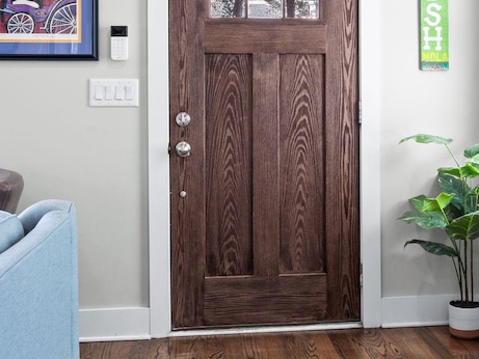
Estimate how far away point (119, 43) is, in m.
3.42
